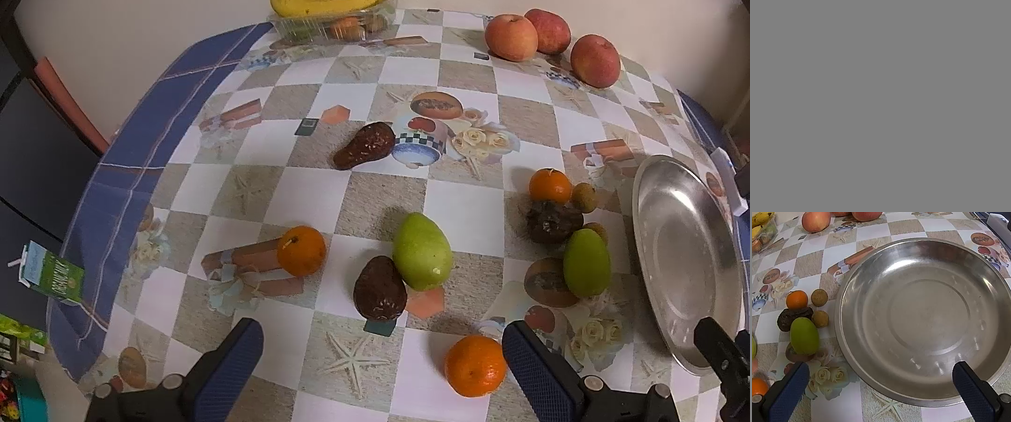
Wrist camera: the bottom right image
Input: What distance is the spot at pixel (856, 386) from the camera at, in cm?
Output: 18.3 cm
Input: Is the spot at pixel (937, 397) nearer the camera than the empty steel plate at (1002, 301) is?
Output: Yes
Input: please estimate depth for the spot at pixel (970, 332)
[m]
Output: 0.194 m
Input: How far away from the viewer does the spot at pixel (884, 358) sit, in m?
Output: 0.193 m
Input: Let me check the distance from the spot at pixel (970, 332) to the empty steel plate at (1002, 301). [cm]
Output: 6.4 cm
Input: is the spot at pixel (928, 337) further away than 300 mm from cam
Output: No
